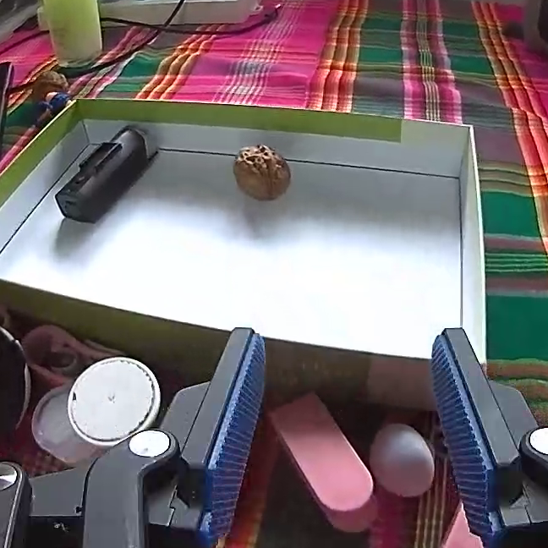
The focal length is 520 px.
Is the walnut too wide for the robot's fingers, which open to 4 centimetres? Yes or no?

no

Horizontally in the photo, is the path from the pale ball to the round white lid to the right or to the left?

left

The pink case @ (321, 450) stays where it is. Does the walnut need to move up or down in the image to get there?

down

